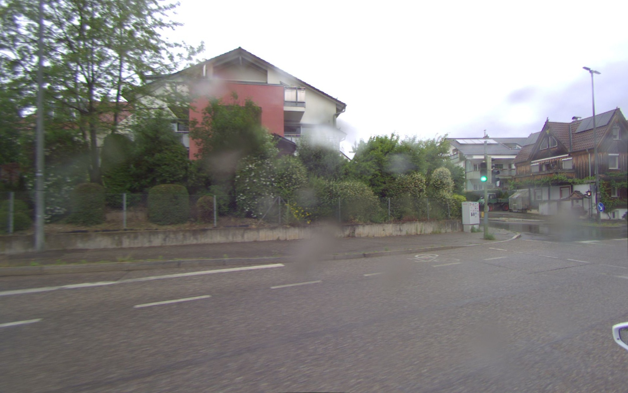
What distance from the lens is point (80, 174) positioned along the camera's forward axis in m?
9.16

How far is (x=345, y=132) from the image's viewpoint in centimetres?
2824

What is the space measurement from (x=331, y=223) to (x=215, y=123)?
17.6 feet

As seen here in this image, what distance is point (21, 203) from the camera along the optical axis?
8.42 metres

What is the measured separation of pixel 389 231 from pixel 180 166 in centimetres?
853

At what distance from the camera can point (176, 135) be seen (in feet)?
35.3

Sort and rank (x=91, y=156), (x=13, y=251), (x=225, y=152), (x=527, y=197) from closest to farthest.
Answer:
(x=13, y=251), (x=91, y=156), (x=225, y=152), (x=527, y=197)

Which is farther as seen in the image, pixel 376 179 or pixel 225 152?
pixel 376 179

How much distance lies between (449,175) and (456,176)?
40cm

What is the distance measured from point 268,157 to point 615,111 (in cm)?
3555

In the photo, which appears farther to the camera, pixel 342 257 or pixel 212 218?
pixel 212 218

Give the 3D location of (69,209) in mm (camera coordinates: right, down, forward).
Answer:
(-6855, 291, 8931)

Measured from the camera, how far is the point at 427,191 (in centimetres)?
1687

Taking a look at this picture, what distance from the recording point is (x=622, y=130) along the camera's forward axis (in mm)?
30268

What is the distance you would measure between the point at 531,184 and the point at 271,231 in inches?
1390

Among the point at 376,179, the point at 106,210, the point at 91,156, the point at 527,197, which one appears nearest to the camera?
the point at 106,210

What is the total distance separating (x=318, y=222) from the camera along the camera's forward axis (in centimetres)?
1203

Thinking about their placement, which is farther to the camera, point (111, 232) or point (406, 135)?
point (406, 135)

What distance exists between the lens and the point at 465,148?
155 ft

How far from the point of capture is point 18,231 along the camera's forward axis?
8039 millimetres

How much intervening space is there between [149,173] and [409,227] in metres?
10.5

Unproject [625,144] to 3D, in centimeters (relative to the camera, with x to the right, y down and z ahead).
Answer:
(2915, -494, 3032)

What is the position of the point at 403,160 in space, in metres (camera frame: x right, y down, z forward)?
(4.06, -1.73, 15.07)
